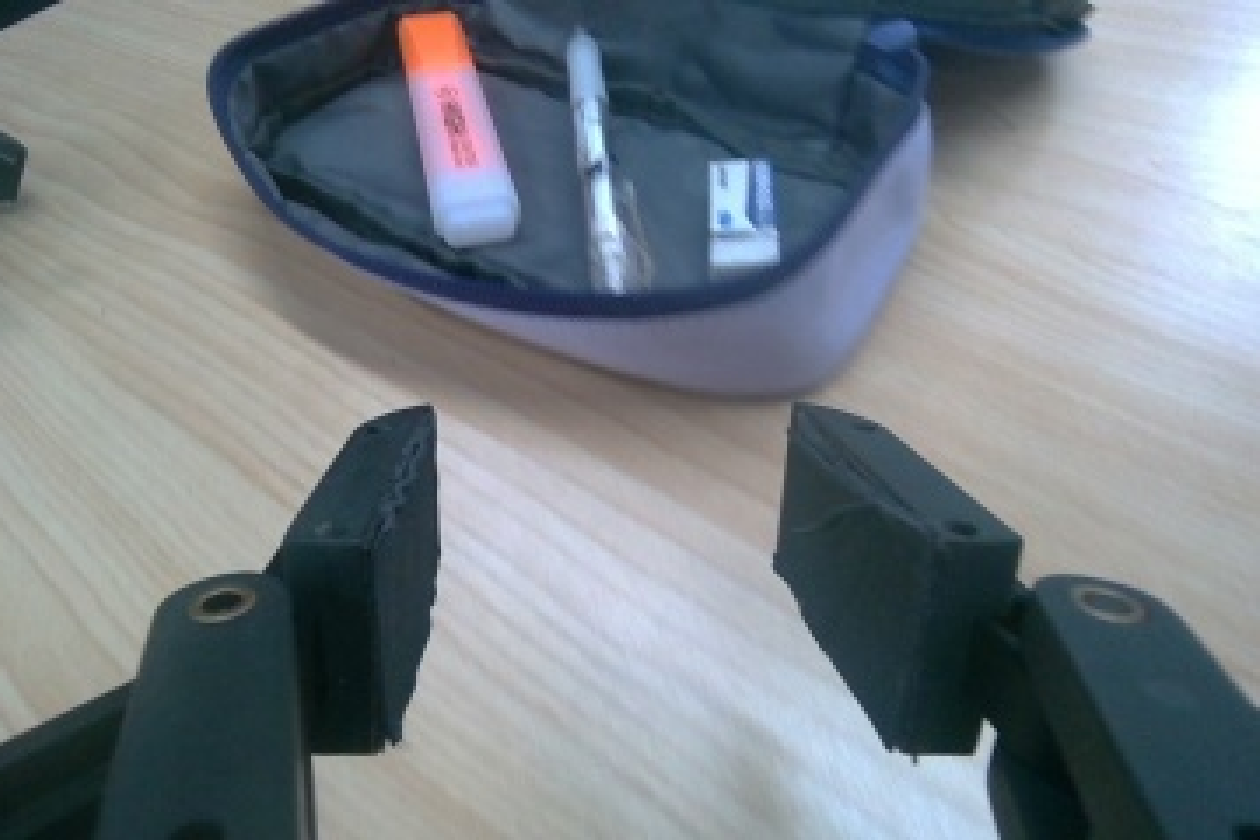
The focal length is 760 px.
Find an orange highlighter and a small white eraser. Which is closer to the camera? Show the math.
Orange highlighter: pixel (456, 124), depth ≈ 23.6 cm
Small white eraser: pixel (743, 197), depth ≈ 20.5 cm
Depths: 20.5 < 23.6
Closer: small white eraser
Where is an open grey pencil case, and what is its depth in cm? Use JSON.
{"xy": [789, 344], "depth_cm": 16.8}
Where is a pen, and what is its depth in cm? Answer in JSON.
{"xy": [596, 159], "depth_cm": 21.5}
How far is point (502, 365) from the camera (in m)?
0.20
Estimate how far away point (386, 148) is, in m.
0.26
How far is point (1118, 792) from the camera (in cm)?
5.0
